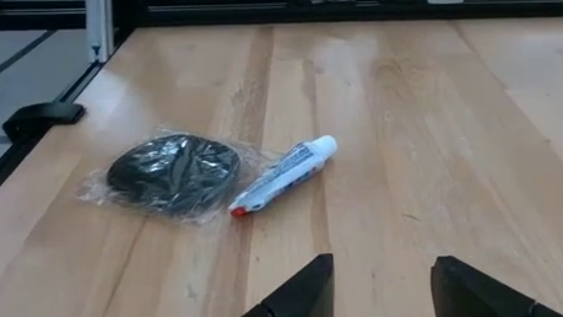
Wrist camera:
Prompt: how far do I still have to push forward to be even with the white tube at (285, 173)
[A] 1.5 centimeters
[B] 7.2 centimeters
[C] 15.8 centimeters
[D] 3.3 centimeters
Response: C

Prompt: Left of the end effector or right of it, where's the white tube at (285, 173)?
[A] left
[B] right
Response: A

